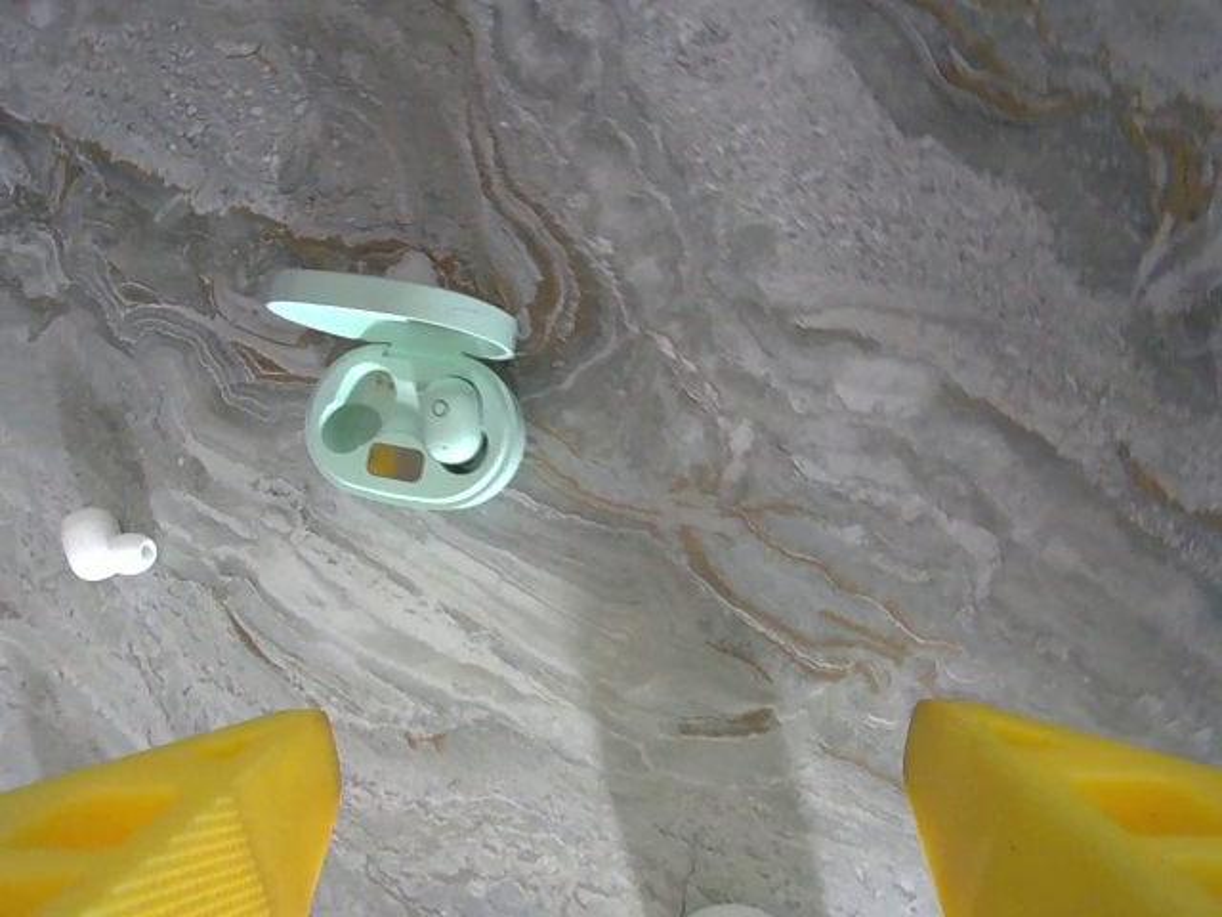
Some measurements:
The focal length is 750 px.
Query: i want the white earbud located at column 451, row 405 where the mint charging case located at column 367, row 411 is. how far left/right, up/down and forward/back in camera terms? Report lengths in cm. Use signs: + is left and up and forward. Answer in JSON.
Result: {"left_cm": 2.5, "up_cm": -0.1, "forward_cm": 1.3}
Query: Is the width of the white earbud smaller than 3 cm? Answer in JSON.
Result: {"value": true}
